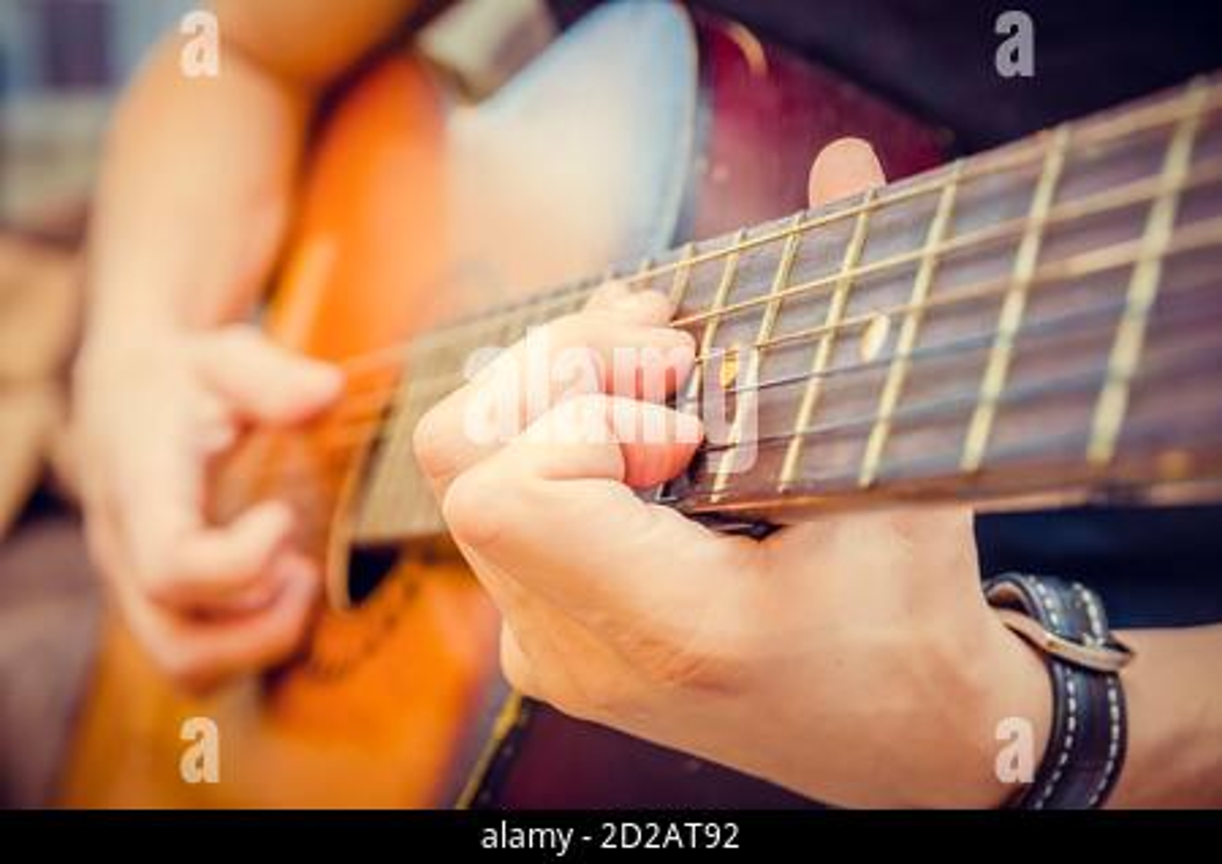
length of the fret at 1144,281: 0.046 m
